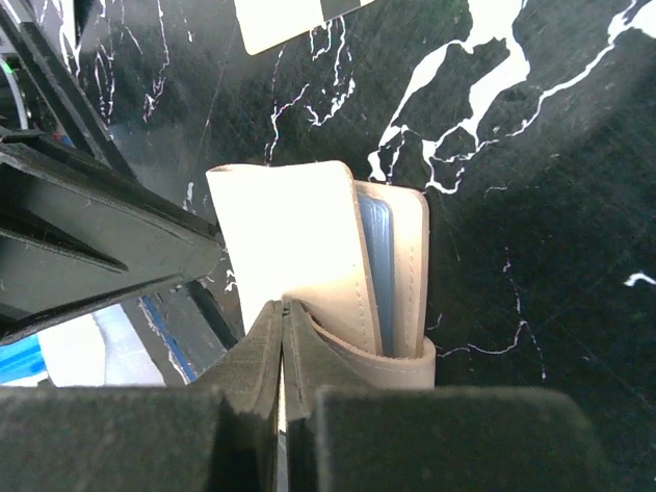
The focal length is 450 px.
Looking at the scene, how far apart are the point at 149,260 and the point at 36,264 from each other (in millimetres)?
36

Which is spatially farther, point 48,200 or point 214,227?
point 214,227

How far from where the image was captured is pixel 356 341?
5.10 inches

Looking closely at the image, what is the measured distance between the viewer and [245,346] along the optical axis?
98 millimetres

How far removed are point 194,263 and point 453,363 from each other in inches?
3.73

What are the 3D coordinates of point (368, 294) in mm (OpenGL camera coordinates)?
(11, -13, -122)

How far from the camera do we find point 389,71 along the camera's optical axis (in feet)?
0.358

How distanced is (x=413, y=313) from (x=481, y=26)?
0.228 ft

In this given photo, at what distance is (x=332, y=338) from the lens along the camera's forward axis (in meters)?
0.129

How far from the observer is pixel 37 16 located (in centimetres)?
26.1

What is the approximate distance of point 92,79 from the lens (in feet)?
0.790

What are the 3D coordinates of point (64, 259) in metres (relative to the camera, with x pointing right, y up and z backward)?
(-0.088, -0.005, -0.143)

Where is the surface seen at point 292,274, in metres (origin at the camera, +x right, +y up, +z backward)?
(-0.011, -0.009, -0.138)

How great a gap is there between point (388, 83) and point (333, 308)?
6.2 cm

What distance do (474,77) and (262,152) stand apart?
0.260ft

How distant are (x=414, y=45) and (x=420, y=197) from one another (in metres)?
0.035

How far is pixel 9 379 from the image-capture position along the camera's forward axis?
1.884ft

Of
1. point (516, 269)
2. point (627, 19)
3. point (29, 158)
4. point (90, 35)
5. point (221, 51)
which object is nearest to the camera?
point (627, 19)

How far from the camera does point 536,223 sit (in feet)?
0.318

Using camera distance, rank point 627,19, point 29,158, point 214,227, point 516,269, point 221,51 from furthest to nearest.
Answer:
point 214,227, point 221,51, point 29,158, point 516,269, point 627,19

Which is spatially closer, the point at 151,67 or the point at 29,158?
the point at 29,158

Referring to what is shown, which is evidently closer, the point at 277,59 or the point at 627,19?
the point at 627,19

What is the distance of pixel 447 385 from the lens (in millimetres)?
130
